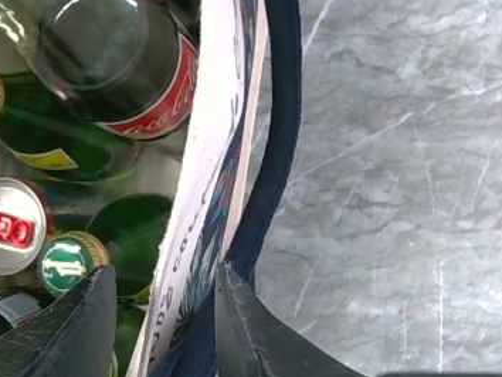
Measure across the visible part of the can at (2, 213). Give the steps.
True size ~ 5.2 cm
Edge pixels: (2, 177), (2, 275)
Size in pixels = 275 - 177 = 98 px
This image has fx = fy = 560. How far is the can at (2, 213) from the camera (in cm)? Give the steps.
Depth = focal length * true size / size in pixels = 560 * 5.2 / 98 = 29.7 cm
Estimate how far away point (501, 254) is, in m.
0.361
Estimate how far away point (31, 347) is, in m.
0.090
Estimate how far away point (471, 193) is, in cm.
36.5
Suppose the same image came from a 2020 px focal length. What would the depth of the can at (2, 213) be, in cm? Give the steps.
Depth = focal length * true size / size in pixels = 2020 * 5.2 / 98 = 107.2 cm
